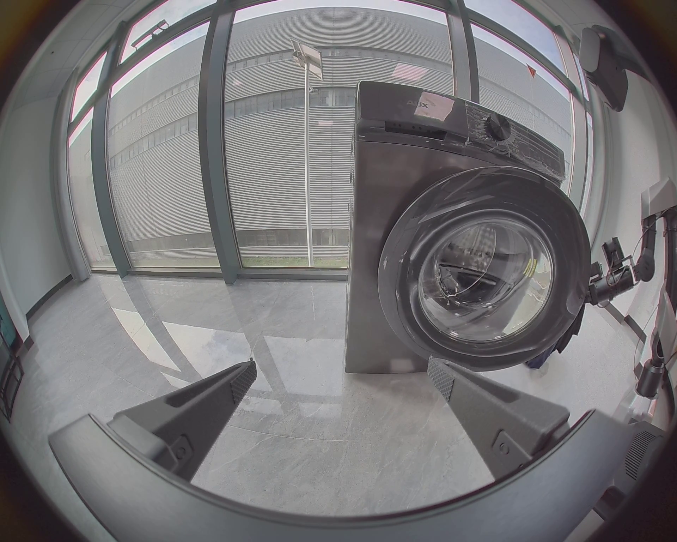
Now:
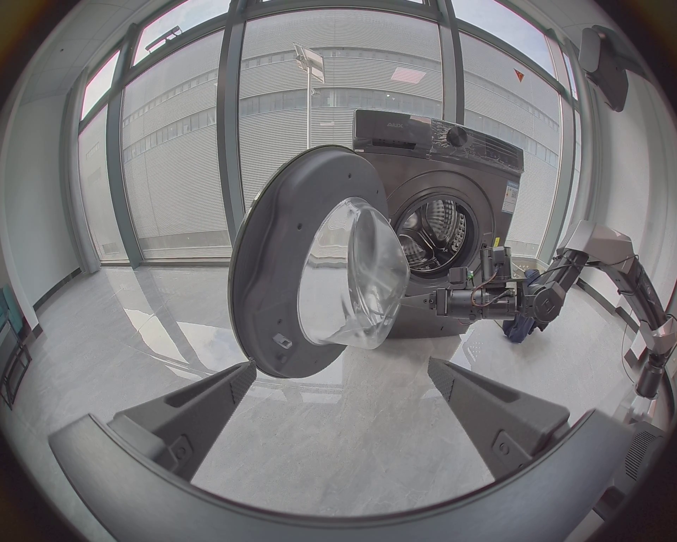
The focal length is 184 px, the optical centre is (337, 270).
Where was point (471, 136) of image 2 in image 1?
[513, 129]
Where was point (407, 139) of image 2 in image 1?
[434, 125]
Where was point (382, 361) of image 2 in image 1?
[389, 403]
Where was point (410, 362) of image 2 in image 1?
[421, 402]
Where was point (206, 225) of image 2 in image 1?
[192, 232]
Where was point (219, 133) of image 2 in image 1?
[201, 130]
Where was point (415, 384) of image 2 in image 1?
[427, 430]
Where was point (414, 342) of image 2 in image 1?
[425, 376]
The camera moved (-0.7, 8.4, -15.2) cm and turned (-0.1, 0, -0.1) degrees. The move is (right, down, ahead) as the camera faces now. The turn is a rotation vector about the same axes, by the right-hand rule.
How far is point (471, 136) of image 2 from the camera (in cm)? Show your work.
Match in image 1: (513, 129)
Lens distortion: too large to triangulate
Depth ≈ 38.3 cm
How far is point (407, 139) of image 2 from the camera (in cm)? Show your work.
Match in image 1: (434, 125)
Lens distortion: too large to triangulate
Depth ≈ 40.6 cm
